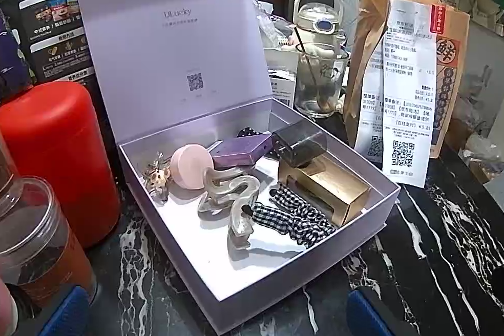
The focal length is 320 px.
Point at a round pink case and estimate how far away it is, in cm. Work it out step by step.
Location: (191, 166)
Endpoints: (179, 187), (201, 144)
Apparent span = √((201 - 179)² + (187 - 144)²) = 48 px
True span ≈ 5.3 cm
Distance from the camera = focal length × true span / apparent span = 320 × 5.3 / 48 = 35.3 cm
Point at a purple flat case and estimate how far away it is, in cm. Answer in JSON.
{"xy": [246, 151], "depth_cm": 32.8}
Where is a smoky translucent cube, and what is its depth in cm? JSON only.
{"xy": [300, 144], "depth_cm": 30.8}
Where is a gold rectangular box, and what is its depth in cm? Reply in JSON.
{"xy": [328, 184], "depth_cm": 31.1}
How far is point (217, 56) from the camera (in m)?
0.36
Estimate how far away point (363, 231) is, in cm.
28.2
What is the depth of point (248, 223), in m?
0.28
